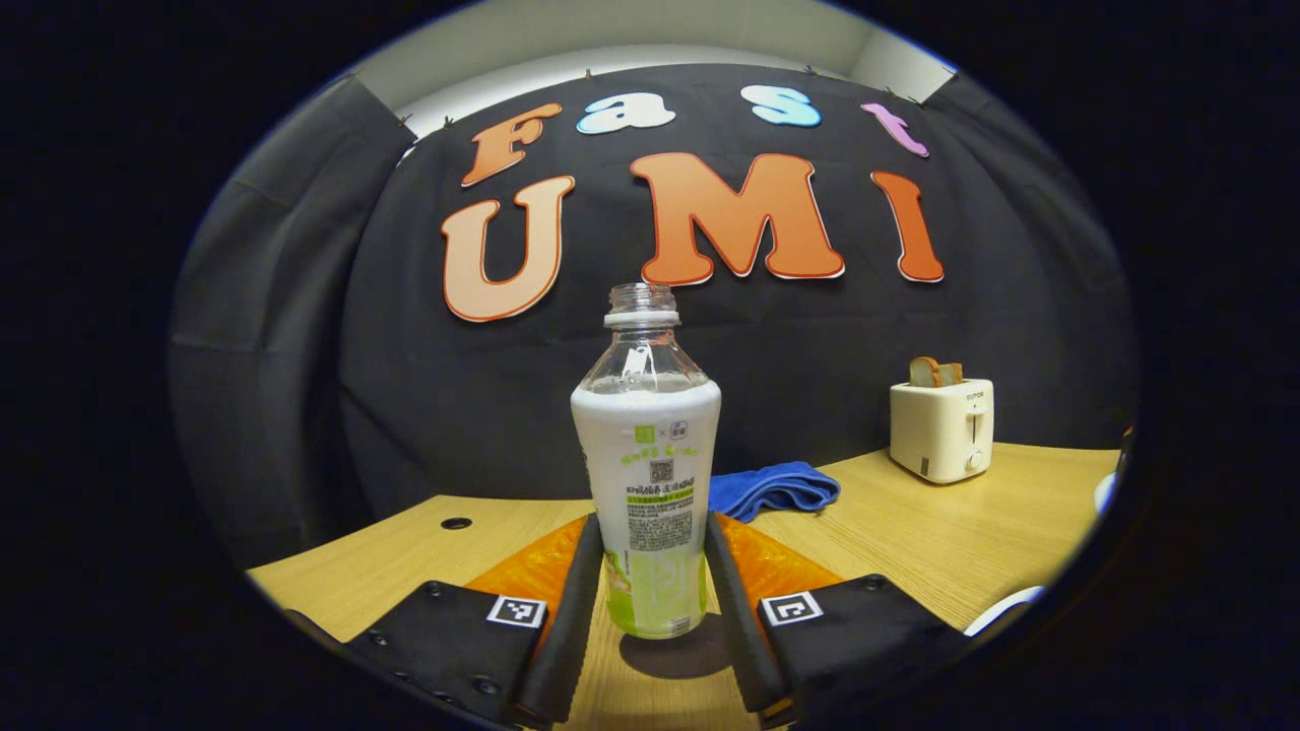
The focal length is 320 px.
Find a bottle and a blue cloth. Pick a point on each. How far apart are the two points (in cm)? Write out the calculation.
Bottle: pixel (647, 399), depth ≈ 9.5 cm
Blue cloth: pixel (787, 485), depth ≈ 36.7 cm
Offset across the image ≈ 23.8 cm
Depth offset = 36.7 - 9.5 = 27.2 cm
Distance = sqrt(offset across the image^2 + depth offset^2) = sqrt(23.8^2 + 27.2^2) = 36.1 cm
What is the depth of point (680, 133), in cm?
50.5
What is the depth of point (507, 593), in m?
0.070
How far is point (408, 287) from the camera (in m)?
0.529
